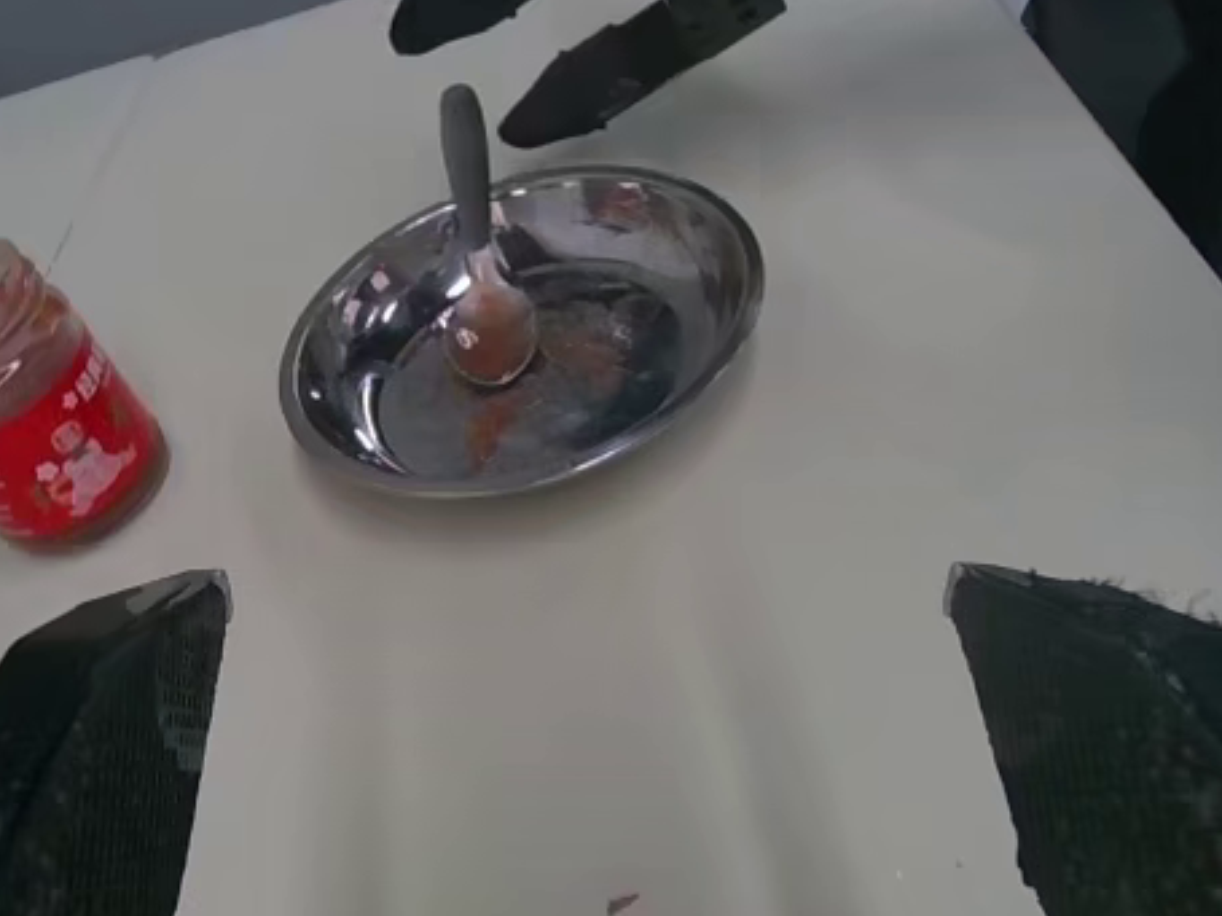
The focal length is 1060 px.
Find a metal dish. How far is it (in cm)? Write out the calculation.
Pixel: (662, 366)
Endpoints: (285, 420), (758, 251)
Apparent size = √((758 - 285)² + (420 - 251)²) = 502 px
Real size ≈ 14.3 cm
Depth = focal length · real size / apparent size = 1060 · 14.3 / 502 = 30.2 cm
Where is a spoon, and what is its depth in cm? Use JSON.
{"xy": [474, 229], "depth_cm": 32.9}
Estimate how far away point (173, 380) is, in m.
0.38
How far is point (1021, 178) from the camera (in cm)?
32.6
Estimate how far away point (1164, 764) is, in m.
0.07
